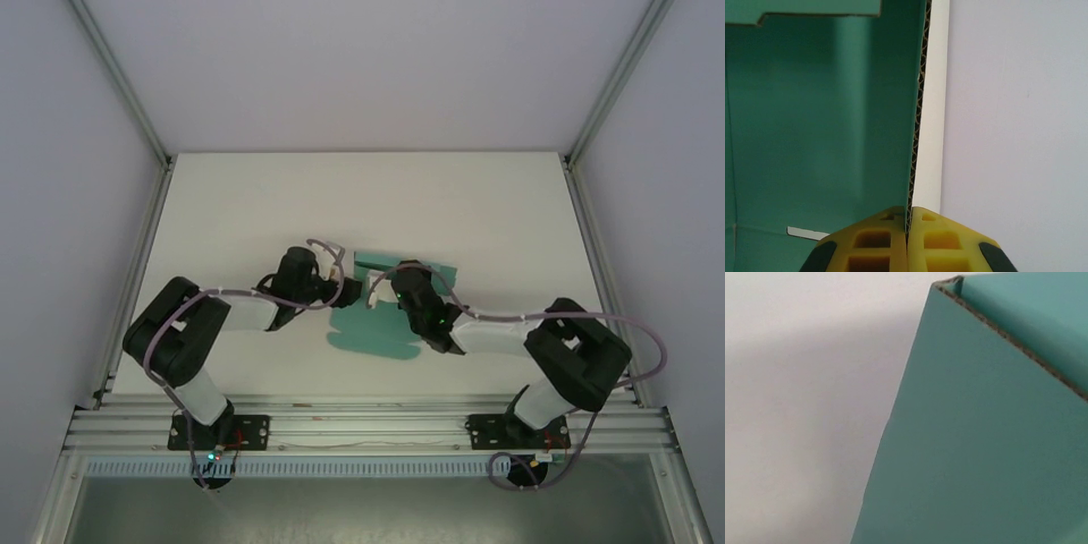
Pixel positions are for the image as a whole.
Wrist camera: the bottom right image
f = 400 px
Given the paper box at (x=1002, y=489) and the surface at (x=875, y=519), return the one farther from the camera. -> The surface at (x=875, y=519).
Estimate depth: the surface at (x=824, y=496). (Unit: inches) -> 5.5 in.
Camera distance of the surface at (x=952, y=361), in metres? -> 0.068 m.
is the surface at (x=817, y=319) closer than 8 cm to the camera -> No.
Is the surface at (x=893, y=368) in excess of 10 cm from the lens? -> Yes.
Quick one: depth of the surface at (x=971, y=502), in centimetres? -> 7.4 cm.
